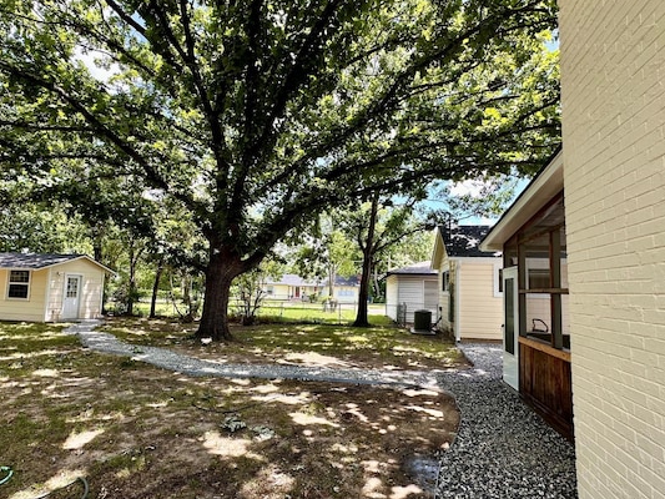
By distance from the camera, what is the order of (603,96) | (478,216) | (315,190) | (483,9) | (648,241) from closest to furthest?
(648,241) < (603,96) < (483,9) < (315,190) < (478,216)

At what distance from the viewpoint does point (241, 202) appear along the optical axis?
946cm

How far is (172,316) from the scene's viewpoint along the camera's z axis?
728 inches

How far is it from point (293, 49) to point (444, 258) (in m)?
11.8

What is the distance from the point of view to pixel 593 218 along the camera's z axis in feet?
9.11

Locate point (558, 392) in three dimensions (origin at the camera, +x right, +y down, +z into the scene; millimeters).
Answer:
(2838, 1812, 4636)

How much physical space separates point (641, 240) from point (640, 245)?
3 cm

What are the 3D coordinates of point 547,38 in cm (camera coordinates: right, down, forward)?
(382, -377, 683)

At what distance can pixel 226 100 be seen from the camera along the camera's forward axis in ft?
25.2

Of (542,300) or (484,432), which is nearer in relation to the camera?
(484,432)

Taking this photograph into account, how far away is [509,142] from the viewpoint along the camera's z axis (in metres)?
8.51

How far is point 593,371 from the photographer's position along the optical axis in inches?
106

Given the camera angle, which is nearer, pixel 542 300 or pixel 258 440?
pixel 258 440

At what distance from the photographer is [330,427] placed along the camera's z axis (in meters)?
4.38

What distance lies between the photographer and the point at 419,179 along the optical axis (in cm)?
1014

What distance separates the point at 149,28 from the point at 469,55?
5815 millimetres

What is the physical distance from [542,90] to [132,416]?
9.47 meters

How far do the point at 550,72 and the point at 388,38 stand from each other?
134 inches

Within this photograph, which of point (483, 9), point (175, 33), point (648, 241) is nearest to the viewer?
point (648, 241)

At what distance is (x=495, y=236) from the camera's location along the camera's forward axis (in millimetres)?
7252

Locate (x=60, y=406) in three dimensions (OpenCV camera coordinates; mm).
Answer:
(-3679, 2117, 4602)

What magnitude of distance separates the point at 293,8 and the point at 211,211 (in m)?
5.75

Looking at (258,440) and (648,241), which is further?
(258,440)
